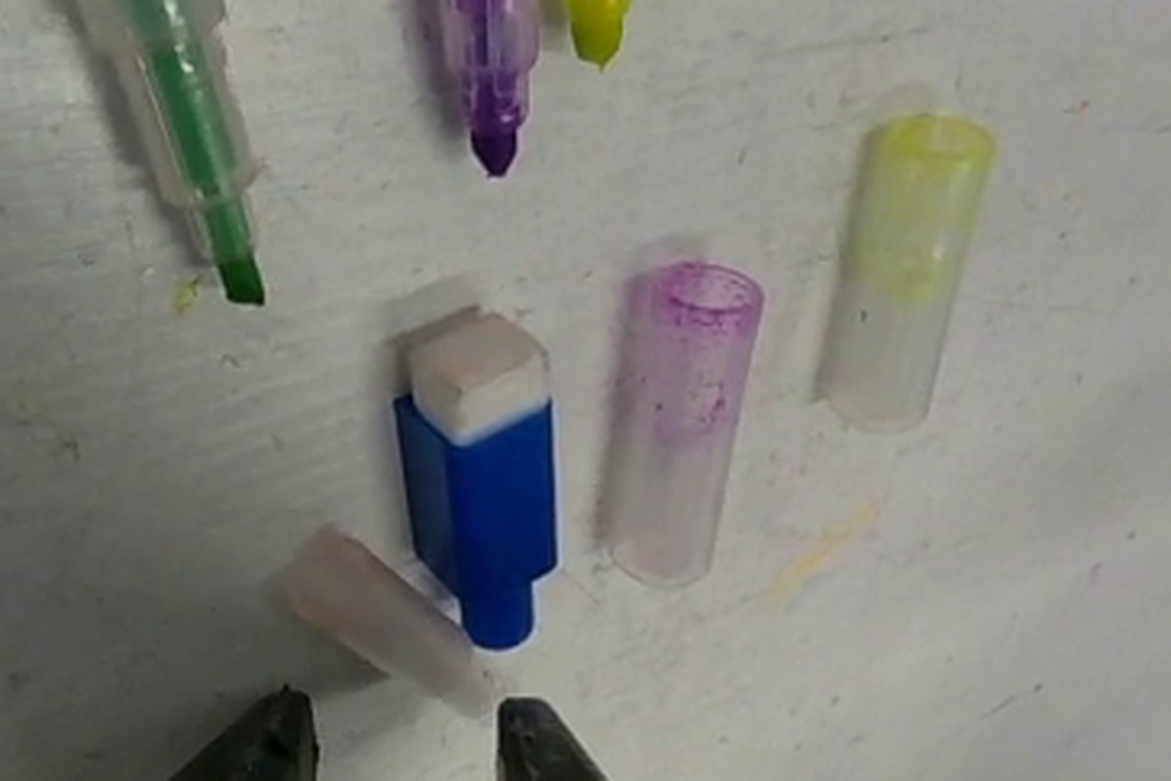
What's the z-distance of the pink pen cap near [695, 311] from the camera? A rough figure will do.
6in
